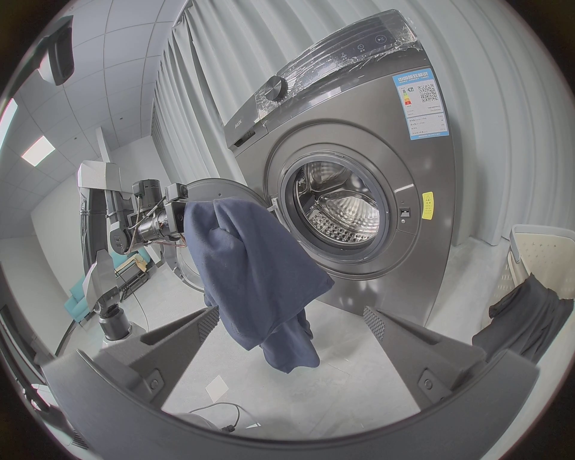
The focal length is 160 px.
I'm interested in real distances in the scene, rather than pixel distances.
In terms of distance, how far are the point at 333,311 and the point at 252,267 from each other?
57.9 centimetres

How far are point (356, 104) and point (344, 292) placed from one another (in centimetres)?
56.4

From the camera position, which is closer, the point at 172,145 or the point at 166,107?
the point at 166,107

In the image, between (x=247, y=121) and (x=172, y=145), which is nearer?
(x=247, y=121)

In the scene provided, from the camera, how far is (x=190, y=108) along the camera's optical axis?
3.630 feet

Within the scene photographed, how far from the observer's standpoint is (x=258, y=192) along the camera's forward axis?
54.5cm

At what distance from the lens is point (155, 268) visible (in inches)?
91.11

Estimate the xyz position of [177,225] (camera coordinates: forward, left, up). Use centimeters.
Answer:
(21.6, 17.6, 0.8)

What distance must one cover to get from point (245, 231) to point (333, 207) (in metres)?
0.599

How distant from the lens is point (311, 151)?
34.2cm

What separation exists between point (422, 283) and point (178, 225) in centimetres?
54.7

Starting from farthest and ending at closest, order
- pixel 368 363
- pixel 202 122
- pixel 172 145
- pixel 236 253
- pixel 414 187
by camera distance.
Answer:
pixel 172 145
pixel 202 122
pixel 368 363
pixel 414 187
pixel 236 253

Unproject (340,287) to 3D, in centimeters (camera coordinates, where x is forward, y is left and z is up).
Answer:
(53.9, -19.5, -21.4)

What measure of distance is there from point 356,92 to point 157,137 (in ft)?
11.812

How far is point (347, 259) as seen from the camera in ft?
1.474

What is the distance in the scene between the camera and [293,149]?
37.0 centimetres

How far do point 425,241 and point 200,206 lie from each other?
1.409ft

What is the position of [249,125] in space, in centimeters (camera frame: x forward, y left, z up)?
(38.3, 11.0, 29.5)

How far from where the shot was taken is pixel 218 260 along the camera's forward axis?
189 millimetres

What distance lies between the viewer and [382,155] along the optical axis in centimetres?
24.7

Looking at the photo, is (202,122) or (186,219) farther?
(202,122)

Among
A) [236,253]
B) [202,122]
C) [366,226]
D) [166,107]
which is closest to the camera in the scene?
[236,253]

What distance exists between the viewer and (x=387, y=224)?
0.310m
